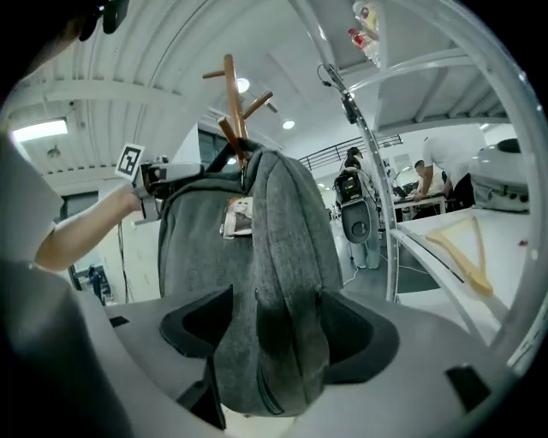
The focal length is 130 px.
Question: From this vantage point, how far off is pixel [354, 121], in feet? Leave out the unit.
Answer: 1.5

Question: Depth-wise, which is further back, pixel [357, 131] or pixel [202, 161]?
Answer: pixel [357, 131]

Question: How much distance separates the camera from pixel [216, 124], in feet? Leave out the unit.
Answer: 11.0

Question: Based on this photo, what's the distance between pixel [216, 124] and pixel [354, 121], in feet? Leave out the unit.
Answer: 14.6

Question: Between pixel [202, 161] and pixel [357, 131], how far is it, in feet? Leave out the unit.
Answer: 21.9

